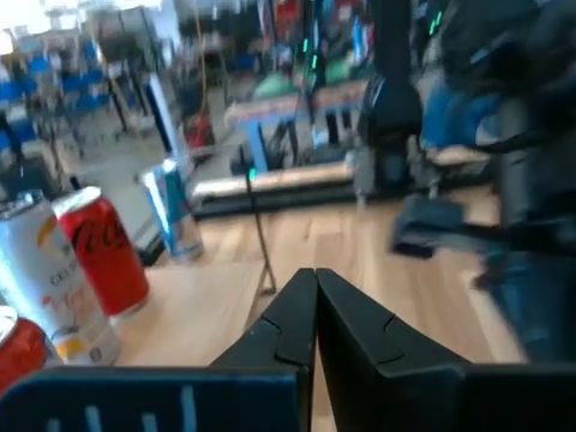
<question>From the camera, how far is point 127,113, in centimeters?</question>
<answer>423.6 cm</answer>
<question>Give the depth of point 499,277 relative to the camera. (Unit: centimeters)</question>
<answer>22.0 cm</answer>
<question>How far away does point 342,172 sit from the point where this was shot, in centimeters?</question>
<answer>72.8 cm</answer>
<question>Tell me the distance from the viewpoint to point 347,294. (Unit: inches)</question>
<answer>3.4 in</answer>
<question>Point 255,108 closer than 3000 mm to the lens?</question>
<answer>Yes</answer>
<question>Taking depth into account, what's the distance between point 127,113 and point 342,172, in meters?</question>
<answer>4.106 m</answer>
